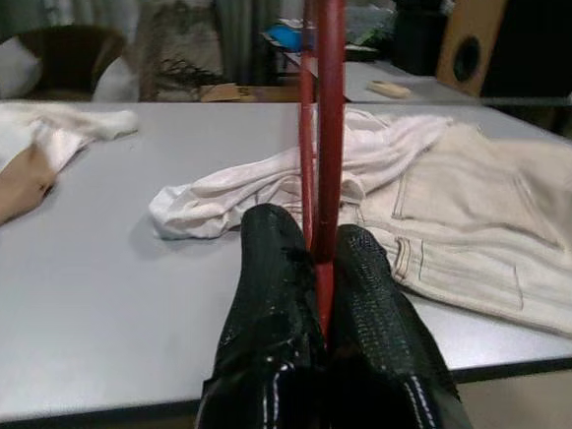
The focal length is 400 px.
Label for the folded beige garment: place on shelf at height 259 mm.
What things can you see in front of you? I see black gripper fingers, a red rod-like object, a white cloth, a beige garment, a grey table, and a speaker in the background.
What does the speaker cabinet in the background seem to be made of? It seems to be made of wood, or something with a wood finish.
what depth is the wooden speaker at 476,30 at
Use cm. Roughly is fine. 96 cm
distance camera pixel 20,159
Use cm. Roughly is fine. 42 cm
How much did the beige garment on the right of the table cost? I can't tell from a photo.
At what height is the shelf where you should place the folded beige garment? The label gives a shelf height of 259 mm.
